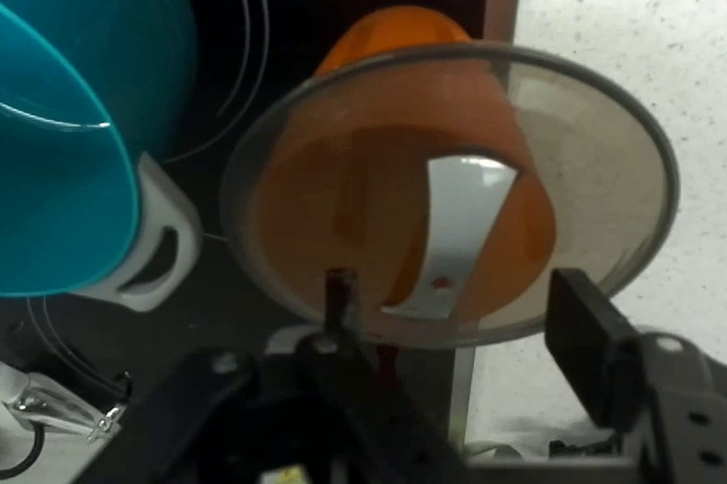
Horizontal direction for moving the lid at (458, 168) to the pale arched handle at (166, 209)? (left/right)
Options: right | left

left

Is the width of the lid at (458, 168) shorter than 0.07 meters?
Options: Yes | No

No

